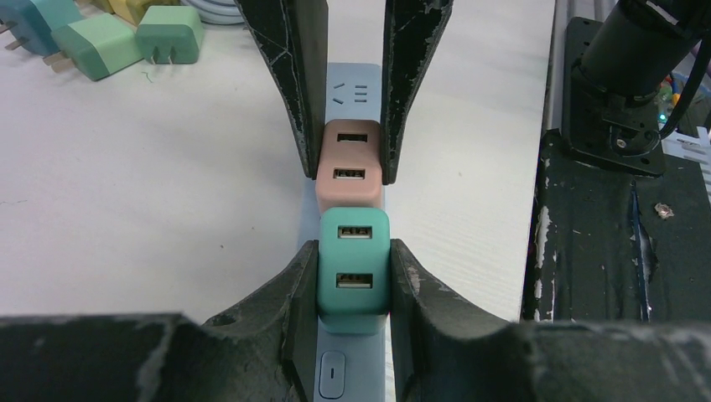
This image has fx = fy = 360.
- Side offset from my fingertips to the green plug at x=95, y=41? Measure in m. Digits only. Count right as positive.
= -0.193
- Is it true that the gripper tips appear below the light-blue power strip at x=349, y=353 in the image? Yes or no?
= no
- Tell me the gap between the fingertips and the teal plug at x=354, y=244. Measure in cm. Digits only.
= 2.2
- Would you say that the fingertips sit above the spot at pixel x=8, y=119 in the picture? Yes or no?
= no
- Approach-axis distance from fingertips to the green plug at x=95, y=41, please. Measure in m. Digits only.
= 0.181
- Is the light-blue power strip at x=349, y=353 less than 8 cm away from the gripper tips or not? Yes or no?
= yes
